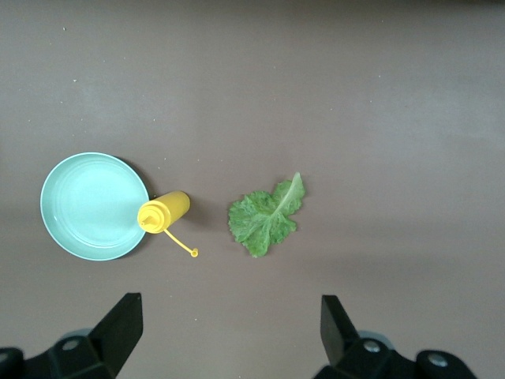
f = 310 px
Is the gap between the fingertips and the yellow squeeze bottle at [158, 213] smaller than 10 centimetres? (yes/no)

No.

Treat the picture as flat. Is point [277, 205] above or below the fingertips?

Above.

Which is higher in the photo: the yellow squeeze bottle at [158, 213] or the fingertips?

The yellow squeeze bottle at [158, 213].

